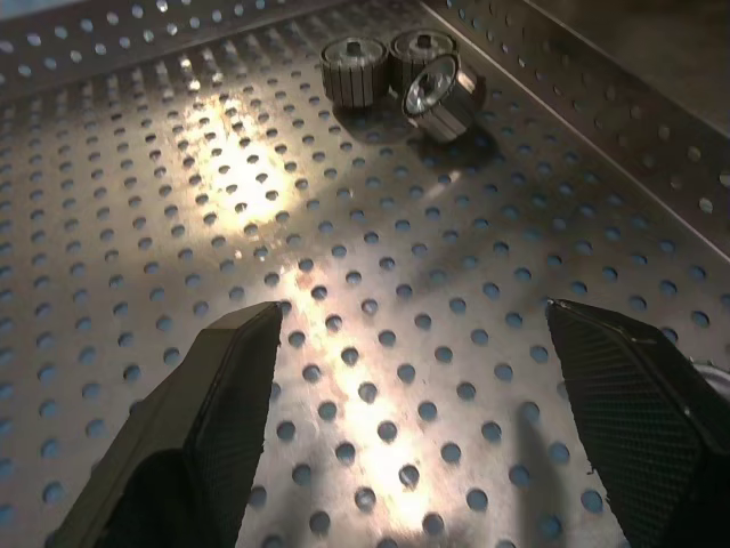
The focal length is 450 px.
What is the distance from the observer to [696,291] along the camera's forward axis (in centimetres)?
18.6

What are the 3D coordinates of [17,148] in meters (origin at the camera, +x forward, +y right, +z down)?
(0.264, -0.207, -0.077)

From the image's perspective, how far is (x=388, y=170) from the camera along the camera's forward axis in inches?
9.24

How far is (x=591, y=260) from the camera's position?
0.644 feet

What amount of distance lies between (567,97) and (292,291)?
178mm

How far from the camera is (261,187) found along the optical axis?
9.15 inches

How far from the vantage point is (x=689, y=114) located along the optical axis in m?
0.187

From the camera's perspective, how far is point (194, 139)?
0.851 ft

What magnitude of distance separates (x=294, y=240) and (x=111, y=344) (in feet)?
0.296

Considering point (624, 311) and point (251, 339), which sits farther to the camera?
point (624, 311)

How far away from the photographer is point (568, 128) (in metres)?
0.244

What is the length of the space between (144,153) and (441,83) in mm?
171

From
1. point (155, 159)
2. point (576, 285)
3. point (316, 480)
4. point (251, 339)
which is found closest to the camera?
point (251, 339)

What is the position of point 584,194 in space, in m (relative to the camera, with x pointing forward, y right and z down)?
(0.218, 0.108, -0.041)

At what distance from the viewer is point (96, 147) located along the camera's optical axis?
26.2cm

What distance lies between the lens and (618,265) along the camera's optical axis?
0.194 m

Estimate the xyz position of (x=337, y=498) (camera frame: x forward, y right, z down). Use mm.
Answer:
(149, -9, 73)

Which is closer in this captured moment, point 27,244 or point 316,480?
point 316,480

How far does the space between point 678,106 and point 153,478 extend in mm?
232

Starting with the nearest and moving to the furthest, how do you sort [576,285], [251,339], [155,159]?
[251,339] < [576,285] < [155,159]

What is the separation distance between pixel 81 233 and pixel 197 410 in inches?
8.04

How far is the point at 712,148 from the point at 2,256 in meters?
0.327

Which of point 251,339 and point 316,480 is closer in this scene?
point 251,339
